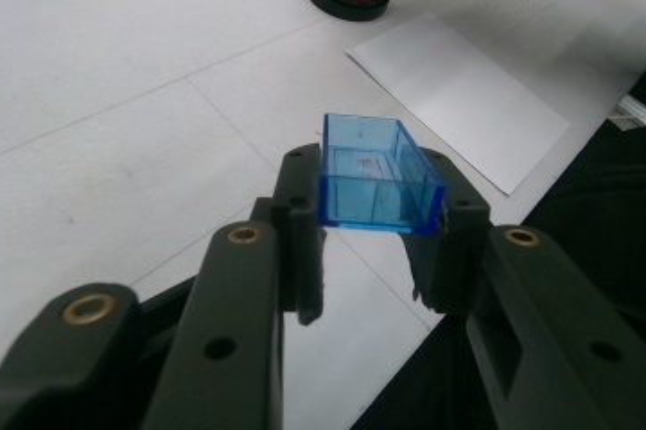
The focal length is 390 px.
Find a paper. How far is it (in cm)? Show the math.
Pixel: (474, 104)
Opposite edges: (388, 30), (538, 160)
Size in pixels = sqrt((538 - 388)**2 + (160 - 30)**2) = 198 px
Actual size ~ 14.8 cm
Distance from the camera = focal length * actual size / size in pixels = 390 * 14.8 / 198 = 29.2 cm
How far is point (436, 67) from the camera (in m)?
0.29
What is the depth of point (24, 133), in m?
0.19
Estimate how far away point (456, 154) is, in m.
0.25
